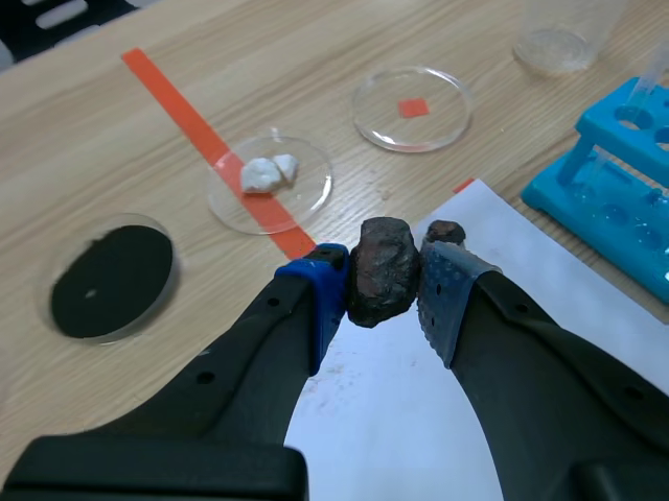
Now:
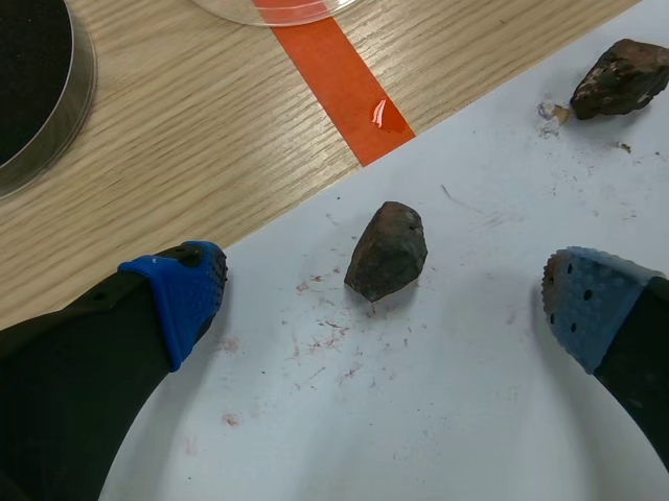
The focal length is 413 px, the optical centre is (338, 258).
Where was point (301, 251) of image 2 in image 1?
hidden
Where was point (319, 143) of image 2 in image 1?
hidden
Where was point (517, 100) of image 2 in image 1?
hidden
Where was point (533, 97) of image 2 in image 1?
hidden
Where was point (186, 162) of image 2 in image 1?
[229, 305]
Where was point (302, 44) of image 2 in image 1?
[283, 239]
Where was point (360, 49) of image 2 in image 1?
[313, 238]
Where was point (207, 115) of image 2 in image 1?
[238, 280]
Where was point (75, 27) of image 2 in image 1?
[172, 246]
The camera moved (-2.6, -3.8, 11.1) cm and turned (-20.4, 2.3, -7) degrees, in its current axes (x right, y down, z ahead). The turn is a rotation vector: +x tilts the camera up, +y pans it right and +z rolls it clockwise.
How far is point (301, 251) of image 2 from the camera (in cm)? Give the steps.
Same point in image 1: hidden, so can't triangulate
Depth ≈ 12.3 cm
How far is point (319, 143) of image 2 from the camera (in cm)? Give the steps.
Same point in image 1: hidden, so can't triangulate
Depth ≈ 13.0 cm
